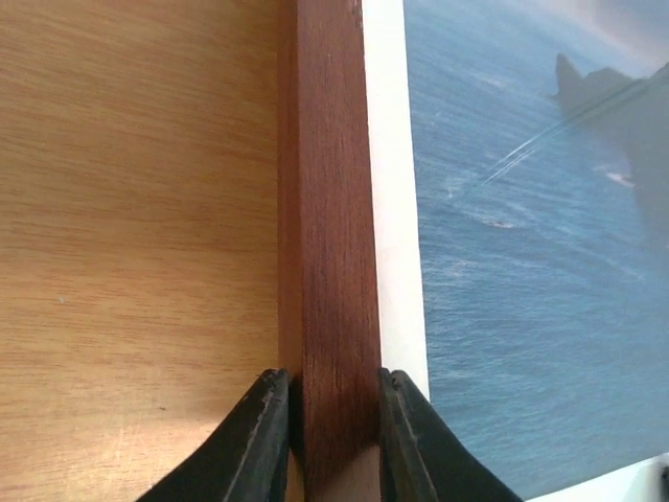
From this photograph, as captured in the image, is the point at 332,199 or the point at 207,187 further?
the point at 207,187

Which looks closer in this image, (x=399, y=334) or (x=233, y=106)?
(x=233, y=106)

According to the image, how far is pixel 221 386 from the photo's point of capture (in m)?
0.18

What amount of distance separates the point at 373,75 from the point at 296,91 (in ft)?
0.38

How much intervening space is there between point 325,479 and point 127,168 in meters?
0.14

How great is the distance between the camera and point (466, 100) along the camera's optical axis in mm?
222

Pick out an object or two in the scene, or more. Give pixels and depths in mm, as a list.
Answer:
- rail [326,209]: 90 mm

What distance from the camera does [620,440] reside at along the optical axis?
293 mm

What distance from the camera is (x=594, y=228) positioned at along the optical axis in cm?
27.0

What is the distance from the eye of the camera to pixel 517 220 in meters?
0.24

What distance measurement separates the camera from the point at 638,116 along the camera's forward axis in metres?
0.29

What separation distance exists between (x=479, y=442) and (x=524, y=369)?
0.05 meters

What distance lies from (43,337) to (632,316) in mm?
359

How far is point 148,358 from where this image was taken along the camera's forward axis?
0.17 m

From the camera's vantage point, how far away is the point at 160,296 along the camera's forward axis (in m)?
0.17

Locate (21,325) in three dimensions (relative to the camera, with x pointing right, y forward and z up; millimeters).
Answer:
(-114, 149, -29)

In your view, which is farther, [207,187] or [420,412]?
[207,187]

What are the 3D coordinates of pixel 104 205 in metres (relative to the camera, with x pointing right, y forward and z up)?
(-0.089, 0.160, 0.017)
